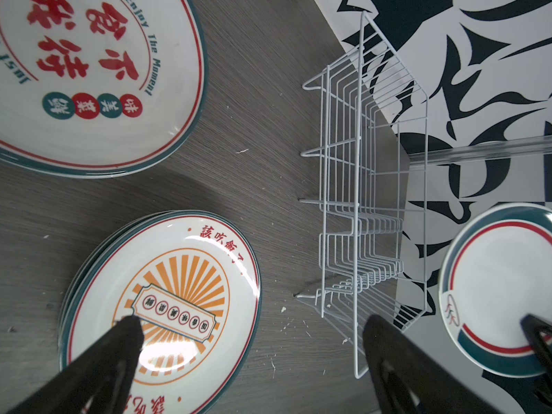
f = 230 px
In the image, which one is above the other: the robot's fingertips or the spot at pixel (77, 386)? The robot's fingertips.
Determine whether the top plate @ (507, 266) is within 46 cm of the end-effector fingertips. Yes.
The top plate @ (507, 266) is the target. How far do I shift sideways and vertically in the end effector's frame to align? 30.2 cm right / 9.9 cm down.
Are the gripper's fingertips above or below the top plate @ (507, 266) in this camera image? Below.
